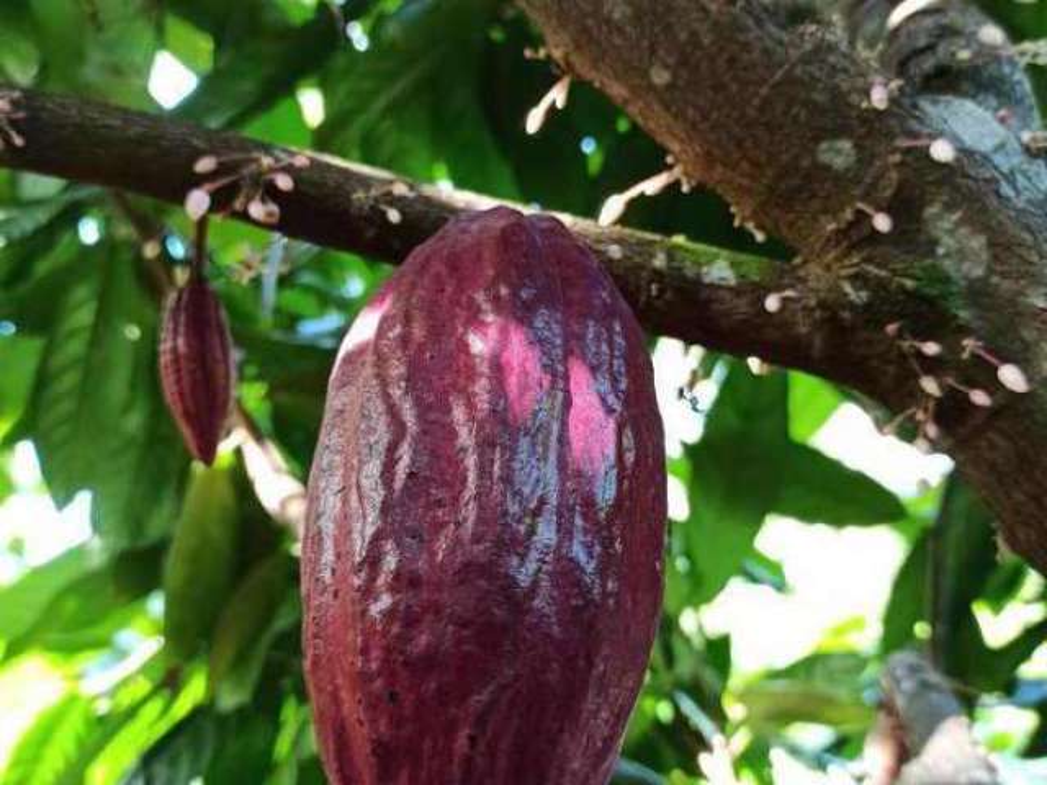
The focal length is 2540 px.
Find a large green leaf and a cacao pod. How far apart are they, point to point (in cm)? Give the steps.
Large green leaf: at (107, 404), depth ≈ 171.6 cm
Cacao pod: at (200, 560), depth ≈ 165.0 cm
Offset in the image plane ≈ 12.3 cm
Depth offset = 171.6 − 165.0 = 6.6 cm
Total distance = √(offset in the image plane² + depth offset²) = √(12.3² + 6.6²) = 14.0 cm
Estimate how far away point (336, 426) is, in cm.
112.5
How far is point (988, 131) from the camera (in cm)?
130.0
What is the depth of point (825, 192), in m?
1.286
